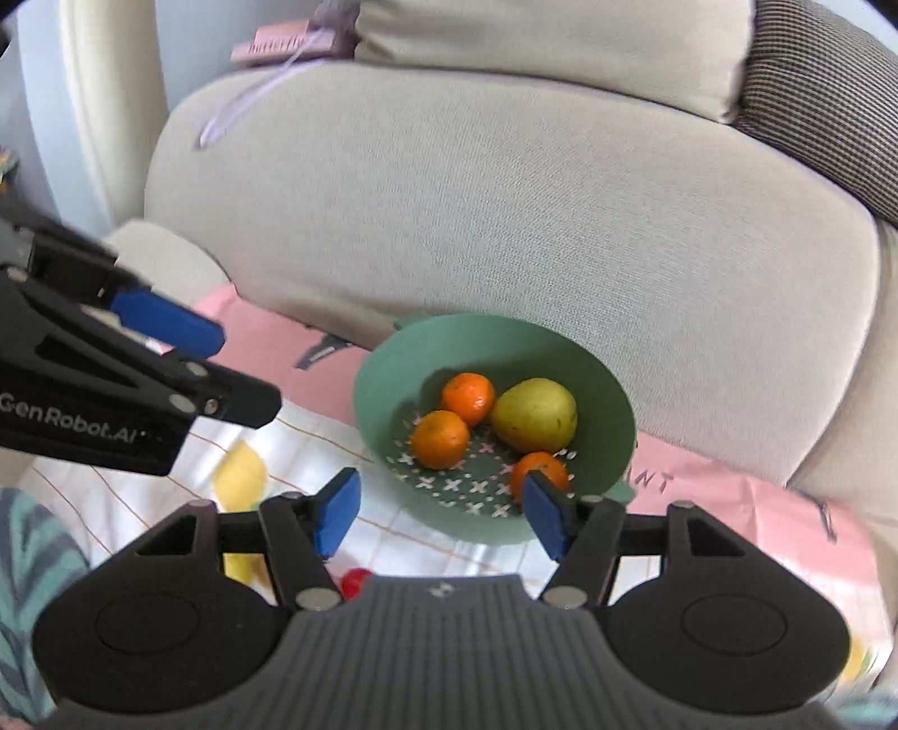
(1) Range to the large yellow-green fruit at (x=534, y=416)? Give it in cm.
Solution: Estimated at 29.9cm.
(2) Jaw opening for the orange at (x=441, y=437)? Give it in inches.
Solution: Around 1.5in, I'd say.
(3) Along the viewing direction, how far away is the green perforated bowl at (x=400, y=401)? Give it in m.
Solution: Roughly 0.331m.
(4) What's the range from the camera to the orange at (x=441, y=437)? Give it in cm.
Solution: About 29.4cm.
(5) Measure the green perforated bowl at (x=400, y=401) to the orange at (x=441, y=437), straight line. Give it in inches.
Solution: Looks like 2.1in.
